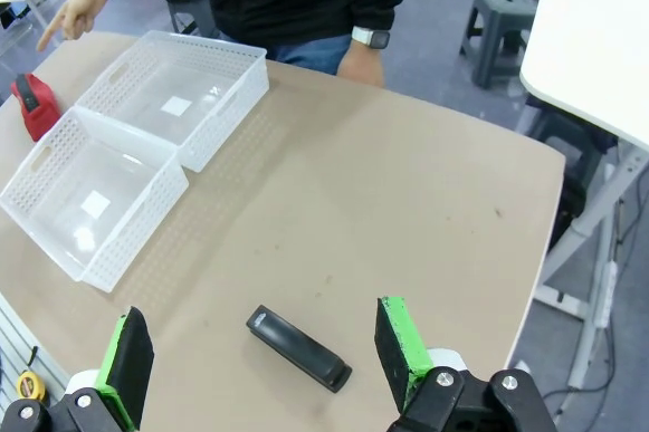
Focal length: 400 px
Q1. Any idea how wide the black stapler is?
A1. 3.2 centimetres

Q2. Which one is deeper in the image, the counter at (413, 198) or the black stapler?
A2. the counter

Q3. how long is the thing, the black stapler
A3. 12.1 centimetres

